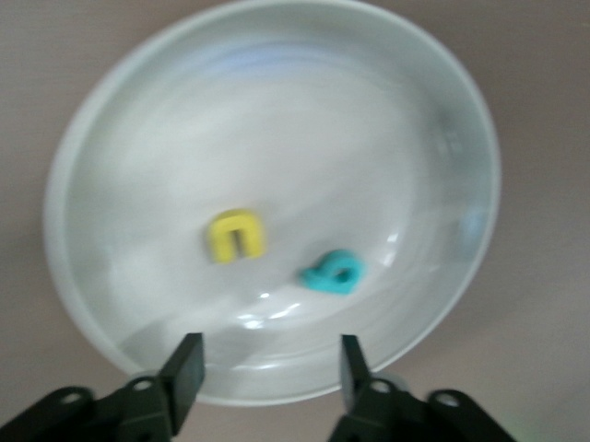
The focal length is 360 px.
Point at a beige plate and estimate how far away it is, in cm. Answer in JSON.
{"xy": [111, 304], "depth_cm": 16.2}
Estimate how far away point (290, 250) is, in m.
0.187
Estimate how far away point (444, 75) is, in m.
0.148
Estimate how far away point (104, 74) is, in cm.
13.9
